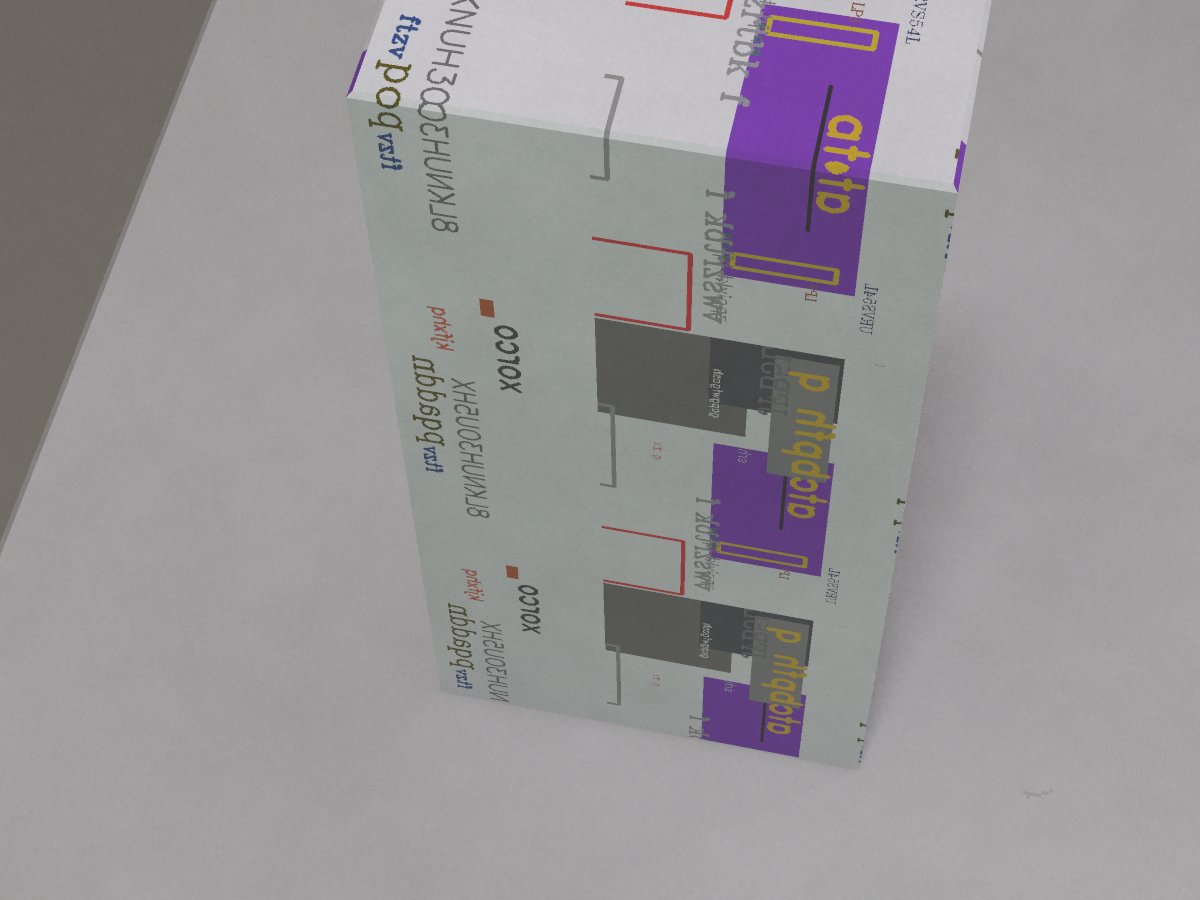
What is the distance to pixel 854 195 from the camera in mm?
318

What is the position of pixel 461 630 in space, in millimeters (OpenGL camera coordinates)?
(-26, -34, -447)

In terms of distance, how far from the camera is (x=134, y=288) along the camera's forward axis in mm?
526

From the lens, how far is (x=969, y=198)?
53.6 centimetres

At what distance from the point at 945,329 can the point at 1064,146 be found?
6.0 cm

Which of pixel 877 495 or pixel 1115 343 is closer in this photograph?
pixel 877 495

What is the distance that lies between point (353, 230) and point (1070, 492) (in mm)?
168

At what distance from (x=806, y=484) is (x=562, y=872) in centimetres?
11.0

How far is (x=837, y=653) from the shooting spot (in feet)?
1.39

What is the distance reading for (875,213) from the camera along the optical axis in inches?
12.59

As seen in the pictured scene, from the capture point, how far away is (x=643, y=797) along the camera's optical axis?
45.8cm

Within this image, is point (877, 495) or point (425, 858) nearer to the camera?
point (877, 495)

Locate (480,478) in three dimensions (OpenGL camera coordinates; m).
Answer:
(-0.020, -0.005, -0.400)

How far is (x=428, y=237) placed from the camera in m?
0.35

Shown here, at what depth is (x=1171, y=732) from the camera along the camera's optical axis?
464mm

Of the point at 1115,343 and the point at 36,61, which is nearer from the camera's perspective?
the point at 1115,343

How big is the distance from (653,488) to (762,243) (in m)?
0.07
